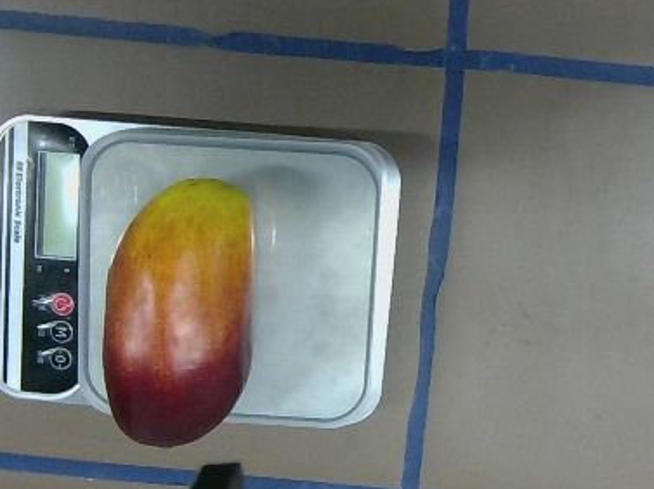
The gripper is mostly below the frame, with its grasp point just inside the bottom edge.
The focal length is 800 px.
To be in line with the mango, the fingertips should slide 11.3 cm to the left.
The TCP, moving up or down in the tool frame to center on the mango, needs to go 0.3 cm up.
In the pointing direction, the distance still to close between the jaws and the mango is 17.3 cm.
